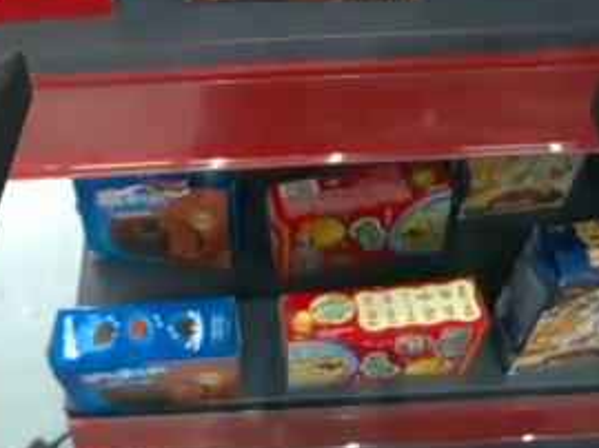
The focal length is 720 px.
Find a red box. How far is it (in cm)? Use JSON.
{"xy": [389, 331], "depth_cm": 54.6}
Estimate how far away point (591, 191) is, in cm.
68.3
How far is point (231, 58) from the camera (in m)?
0.27
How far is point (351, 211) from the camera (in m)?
0.61
